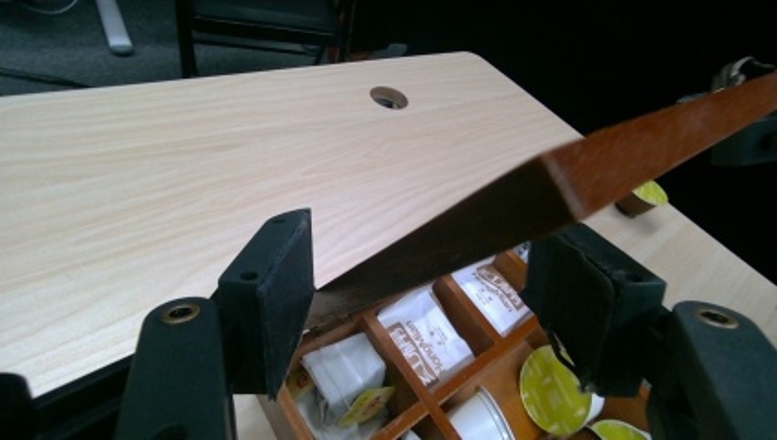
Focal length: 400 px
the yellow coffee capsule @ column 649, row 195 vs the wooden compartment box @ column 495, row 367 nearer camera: wooden compartment box
